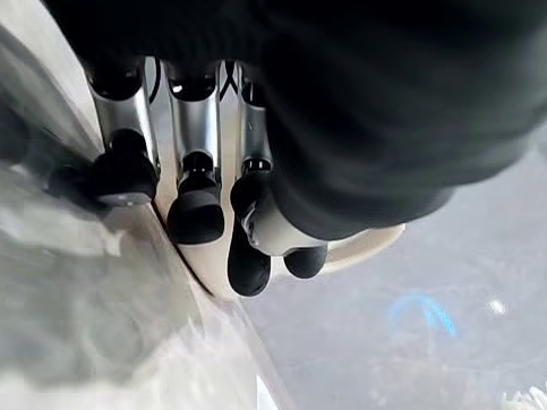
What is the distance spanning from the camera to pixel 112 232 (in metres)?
0.117

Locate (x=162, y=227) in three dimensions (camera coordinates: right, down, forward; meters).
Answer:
(-0.058, 0.011, 0.180)

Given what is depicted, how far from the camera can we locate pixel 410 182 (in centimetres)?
6.6

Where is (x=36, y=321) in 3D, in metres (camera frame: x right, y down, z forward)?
(-0.048, 0.023, 0.066)

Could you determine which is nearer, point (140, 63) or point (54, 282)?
point (54, 282)

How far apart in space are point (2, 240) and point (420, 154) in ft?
0.260

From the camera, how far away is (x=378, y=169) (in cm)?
6.4

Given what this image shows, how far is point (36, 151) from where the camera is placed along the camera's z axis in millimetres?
95

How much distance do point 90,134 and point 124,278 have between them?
6.0 cm

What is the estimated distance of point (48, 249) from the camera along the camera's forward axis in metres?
0.080

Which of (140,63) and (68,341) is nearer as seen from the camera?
(68,341)

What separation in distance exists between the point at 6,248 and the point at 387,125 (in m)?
0.074

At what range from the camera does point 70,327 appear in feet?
0.245

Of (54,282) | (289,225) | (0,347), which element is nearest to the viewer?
(0,347)

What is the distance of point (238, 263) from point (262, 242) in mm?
22

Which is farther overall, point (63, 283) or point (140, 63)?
point (140, 63)

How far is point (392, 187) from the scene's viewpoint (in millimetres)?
67

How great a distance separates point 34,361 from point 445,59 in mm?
81

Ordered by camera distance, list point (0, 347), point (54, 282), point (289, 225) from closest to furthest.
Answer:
1. point (0, 347)
2. point (54, 282)
3. point (289, 225)

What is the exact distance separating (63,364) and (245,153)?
3.76 inches

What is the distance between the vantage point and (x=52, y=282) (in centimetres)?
7.6

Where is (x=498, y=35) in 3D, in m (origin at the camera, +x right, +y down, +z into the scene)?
(0.024, -0.018, 0.043)

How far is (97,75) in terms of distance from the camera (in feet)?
0.347
